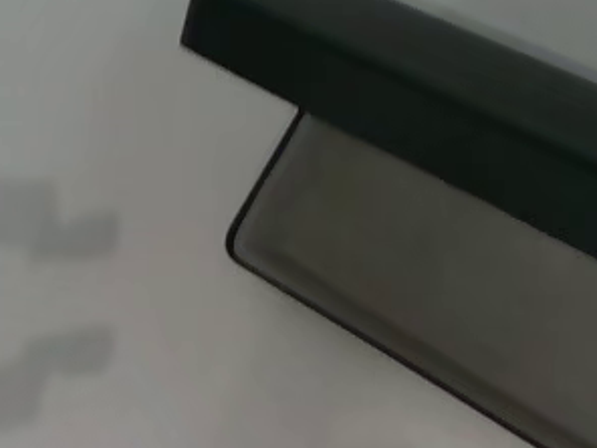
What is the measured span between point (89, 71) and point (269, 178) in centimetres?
8.7

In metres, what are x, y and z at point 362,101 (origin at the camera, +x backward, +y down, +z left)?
(-0.246, -0.024, -0.013)

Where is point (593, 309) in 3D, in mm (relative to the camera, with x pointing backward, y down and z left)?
(-285, 20, -69)

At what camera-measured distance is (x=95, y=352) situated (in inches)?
13.98

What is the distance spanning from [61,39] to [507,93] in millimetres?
194

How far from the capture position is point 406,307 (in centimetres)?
30.7

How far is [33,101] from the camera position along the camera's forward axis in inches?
15.76

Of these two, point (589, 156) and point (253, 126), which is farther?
point (253, 126)

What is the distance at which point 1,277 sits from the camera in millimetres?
383

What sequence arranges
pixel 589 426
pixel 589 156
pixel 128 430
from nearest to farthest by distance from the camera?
1. pixel 589 156
2. pixel 589 426
3. pixel 128 430

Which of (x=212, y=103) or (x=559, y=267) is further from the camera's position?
(x=212, y=103)

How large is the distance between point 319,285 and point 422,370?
3.9 centimetres

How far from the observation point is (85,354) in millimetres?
357

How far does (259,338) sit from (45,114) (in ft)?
0.386

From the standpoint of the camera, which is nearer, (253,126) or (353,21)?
(353,21)

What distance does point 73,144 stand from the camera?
386 mm

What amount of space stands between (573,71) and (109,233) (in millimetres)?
143

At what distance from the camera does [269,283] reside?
33.3 cm

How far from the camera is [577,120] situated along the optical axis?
0.252 metres

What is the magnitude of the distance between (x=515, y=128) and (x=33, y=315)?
0.638ft

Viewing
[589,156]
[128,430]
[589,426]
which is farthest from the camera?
[128,430]

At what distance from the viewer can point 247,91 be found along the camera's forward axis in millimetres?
360

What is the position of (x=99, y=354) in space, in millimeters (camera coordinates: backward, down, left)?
(-354, 38, 58)
